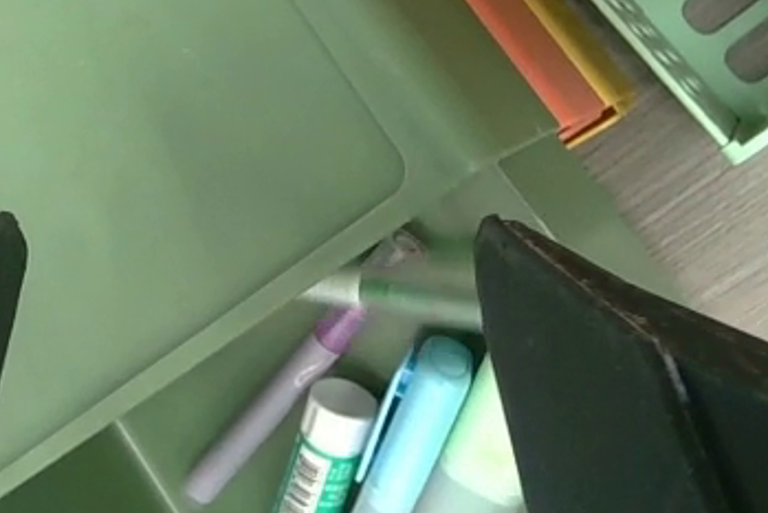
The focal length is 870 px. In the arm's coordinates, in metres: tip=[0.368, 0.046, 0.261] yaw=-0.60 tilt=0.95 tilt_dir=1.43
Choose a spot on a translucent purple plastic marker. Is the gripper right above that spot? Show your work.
Translucent purple plastic marker: pixel (335, 333)
Where the gripper would land: (316, 215)
Gap right in the image: about -0.027 m (as if seen from straight overhead; perspective puts the point's pixel right of the landing spot)
Gap up in the image: about -0.045 m
Image right, in the arm's axes = (cos(yaw), sin(yaw)) = (cos(-0.60), sin(-0.60)) = (0.825, -0.565)
Image up, in the arm's axes = (-sin(yaw), cos(yaw)) = (0.565, 0.825)
Move = gap right * image right + gap up * image up = -0.027 * (0.825, -0.565) + (-0.045) * (0.565, 0.825) = (-0.048, -0.022) m
Goal = tip + move = (0.368, 0.046) + (-0.048, -0.022) = (0.320, 0.024) m
Length of the move = sqrt((-0.048)^2 + (-0.022)^2) = 0.053 m
Lined up (within 0.02 m)? 0.053 >= 0.02, so no
